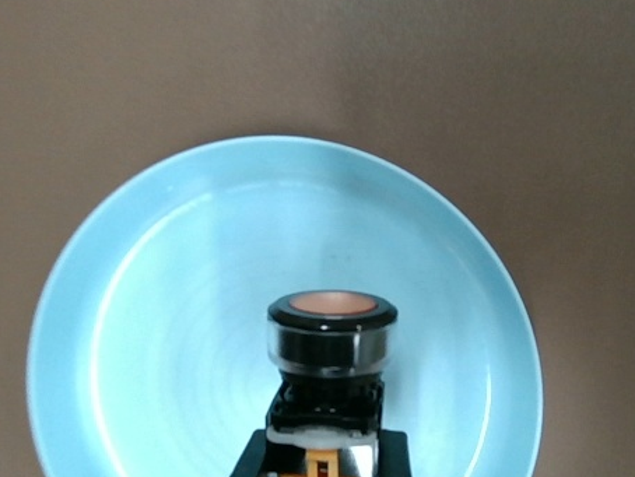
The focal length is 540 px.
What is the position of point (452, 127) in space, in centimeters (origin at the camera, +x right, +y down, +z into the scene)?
(5.0, -4.0, 19.8)

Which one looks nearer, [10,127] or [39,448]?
[39,448]

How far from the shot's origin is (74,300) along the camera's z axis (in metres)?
0.21

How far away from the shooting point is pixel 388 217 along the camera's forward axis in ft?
0.64

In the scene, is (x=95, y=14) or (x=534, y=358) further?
(x=95, y=14)

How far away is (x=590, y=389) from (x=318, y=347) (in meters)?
0.12

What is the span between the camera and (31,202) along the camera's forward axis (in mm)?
226

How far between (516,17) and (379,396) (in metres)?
0.14

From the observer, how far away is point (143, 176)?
0.20 m

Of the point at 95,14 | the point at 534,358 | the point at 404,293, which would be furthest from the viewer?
the point at 95,14

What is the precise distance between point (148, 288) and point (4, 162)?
79 mm

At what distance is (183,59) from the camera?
0.700 feet

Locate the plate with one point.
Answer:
(119, 342)

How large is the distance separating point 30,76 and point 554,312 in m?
0.22

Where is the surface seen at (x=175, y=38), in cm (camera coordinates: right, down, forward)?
(-5.3, -7.5, 21.4)

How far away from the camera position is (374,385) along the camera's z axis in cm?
14.1

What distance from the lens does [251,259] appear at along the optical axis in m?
0.21

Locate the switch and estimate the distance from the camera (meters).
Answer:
(327, 395), 0.136 meters

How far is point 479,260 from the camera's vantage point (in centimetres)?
18.4
